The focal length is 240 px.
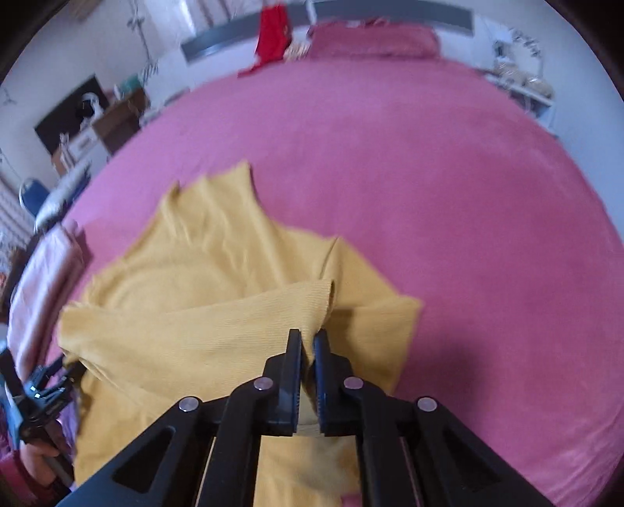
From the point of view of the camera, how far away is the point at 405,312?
0.160m

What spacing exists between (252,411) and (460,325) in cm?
15.0

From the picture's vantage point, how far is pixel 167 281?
0.212 meters

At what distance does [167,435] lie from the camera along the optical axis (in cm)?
5.2

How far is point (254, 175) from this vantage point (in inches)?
10.92

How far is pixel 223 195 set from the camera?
25.9cm

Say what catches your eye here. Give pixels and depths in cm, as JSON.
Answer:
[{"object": "wide bed", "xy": [449, 164], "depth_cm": 22.2}]

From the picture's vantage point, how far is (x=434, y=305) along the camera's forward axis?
0.518 ft

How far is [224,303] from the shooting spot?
0.596 feet

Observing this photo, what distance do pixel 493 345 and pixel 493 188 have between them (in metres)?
0.173

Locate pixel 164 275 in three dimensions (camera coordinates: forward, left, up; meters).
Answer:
(0.217, 0.148, -0.003)

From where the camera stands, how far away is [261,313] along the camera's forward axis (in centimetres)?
16.8

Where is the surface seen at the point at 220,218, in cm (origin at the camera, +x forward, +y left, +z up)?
(24.0, 9.4, 5.8)

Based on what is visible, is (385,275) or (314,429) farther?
(385,275)

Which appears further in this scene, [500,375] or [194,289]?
[194,289]

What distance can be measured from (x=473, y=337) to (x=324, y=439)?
0.123 m

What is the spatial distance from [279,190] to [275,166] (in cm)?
5.2
